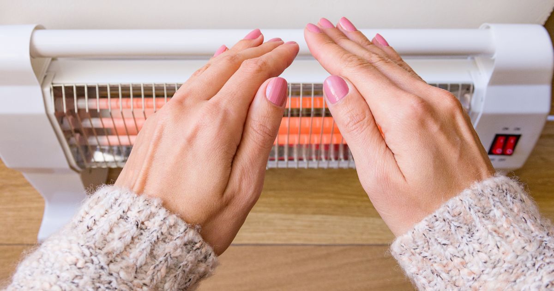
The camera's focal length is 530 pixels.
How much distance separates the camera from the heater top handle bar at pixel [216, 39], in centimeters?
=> Somewhere near 44.5 cm.
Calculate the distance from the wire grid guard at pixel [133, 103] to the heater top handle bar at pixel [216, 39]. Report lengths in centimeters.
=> Just about 9.4 cm.
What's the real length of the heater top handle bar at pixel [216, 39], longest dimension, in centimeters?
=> My estimate is 38.5 cm.
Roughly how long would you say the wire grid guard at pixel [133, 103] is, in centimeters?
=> Estimated 37.4 cm.
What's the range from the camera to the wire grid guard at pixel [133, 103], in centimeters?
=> Looks like 46.5 cm.
